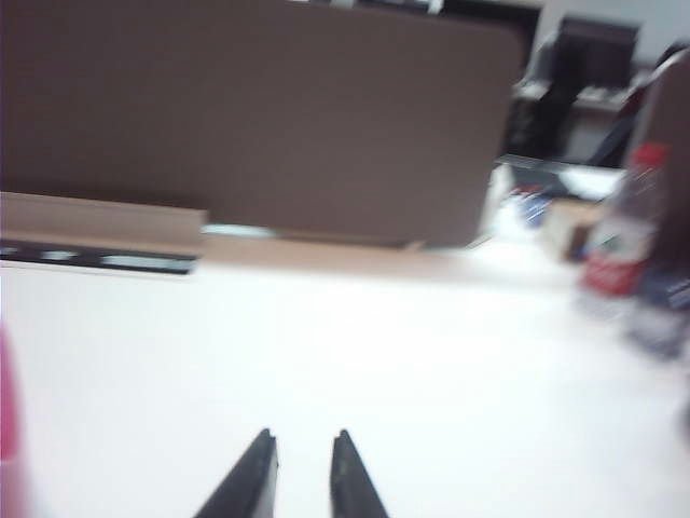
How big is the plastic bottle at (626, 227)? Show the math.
True span ≈ 22.7 cm
Edges: (591, 312), (662, 145)
Apparent span = √((662 − 591)² + (312 − 145)²) = 181 px
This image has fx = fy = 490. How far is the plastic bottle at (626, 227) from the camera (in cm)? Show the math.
Distance from the camera = focal length × true span ÷ apparent span = 490 × 22.7 ÷ 181 = 61.5 cm
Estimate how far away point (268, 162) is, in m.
0.70
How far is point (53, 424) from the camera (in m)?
0.41
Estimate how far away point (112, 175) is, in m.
0.69
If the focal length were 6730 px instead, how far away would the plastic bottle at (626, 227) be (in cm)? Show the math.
Distance from the camera = focal length × true span ÷ apparent span = 6730 × 22.7 ÷ 181 = 844.0 cm
